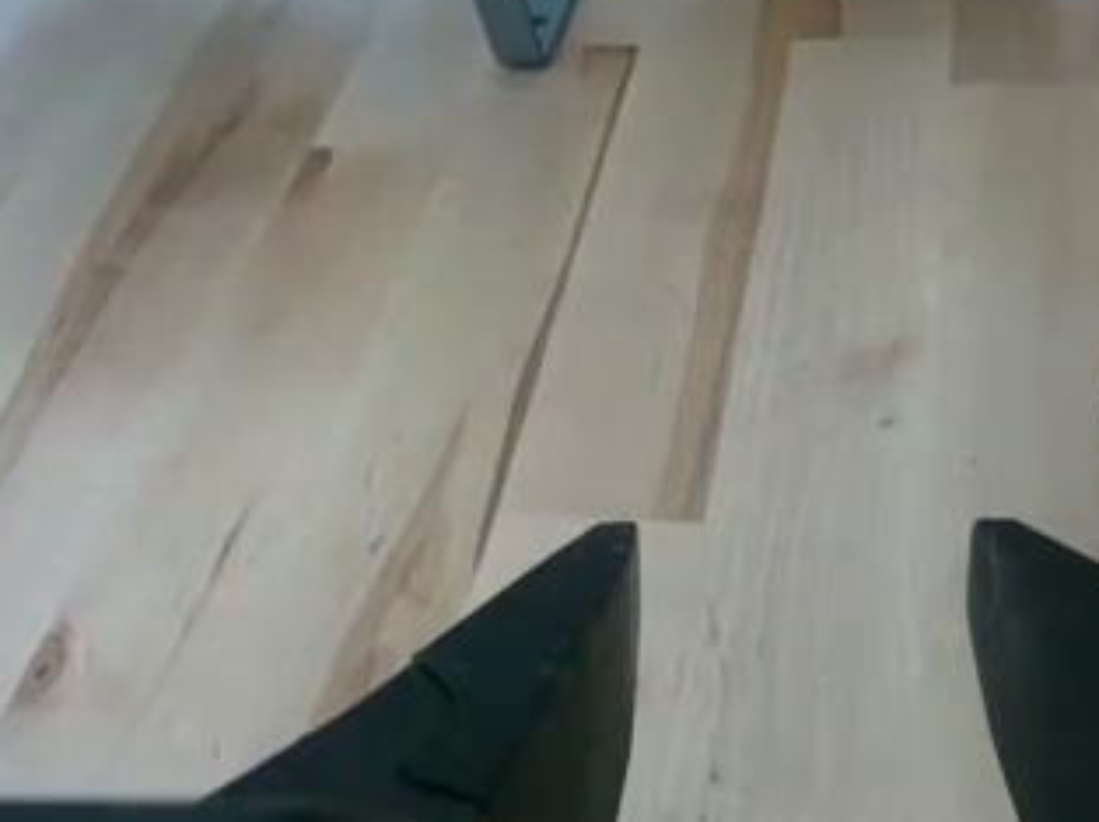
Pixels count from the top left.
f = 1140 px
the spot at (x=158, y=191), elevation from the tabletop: 0.0cm
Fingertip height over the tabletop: 9.7cm
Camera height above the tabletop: 19.5cm
